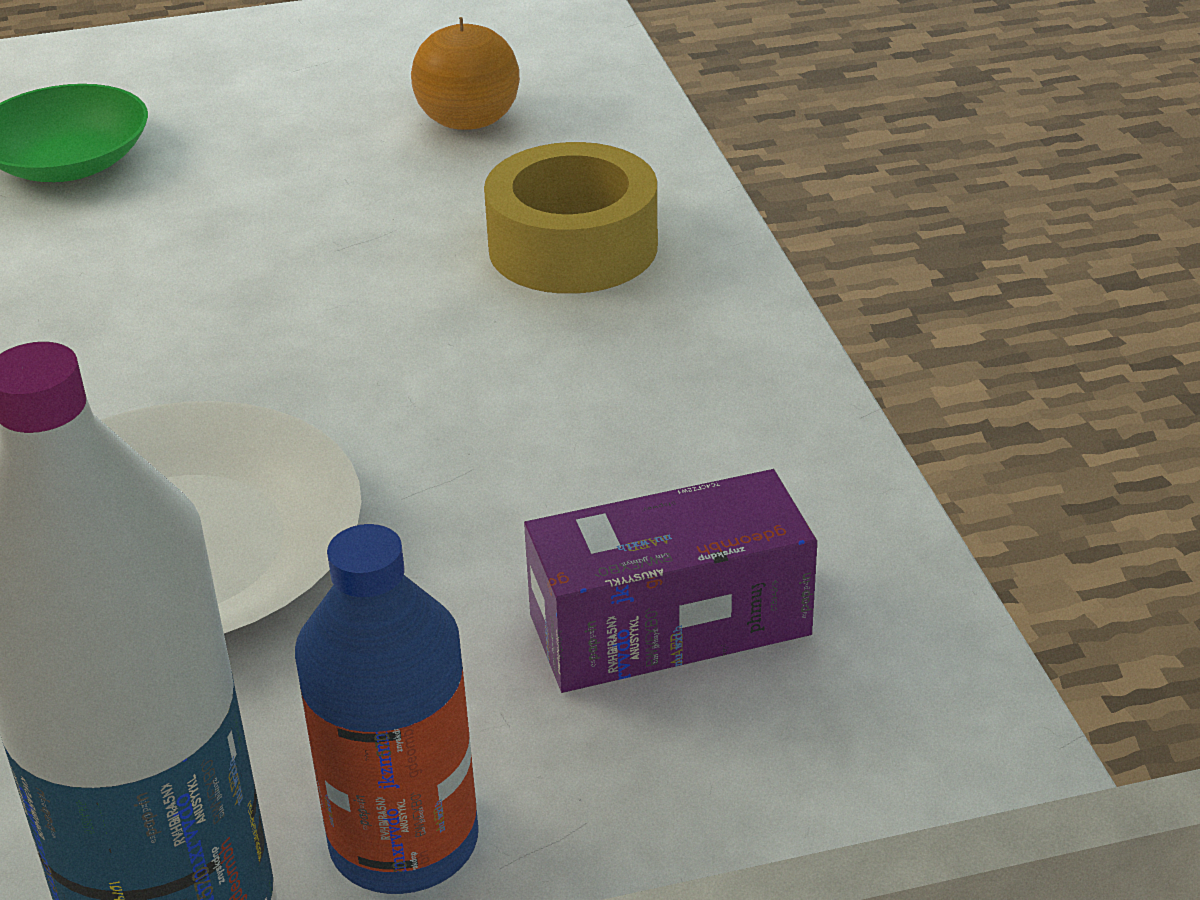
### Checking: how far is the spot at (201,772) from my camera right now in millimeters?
710

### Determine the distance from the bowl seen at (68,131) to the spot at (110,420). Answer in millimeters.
398

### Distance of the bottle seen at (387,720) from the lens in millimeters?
776

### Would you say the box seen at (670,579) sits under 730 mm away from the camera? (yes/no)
No

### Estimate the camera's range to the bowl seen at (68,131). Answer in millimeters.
1401

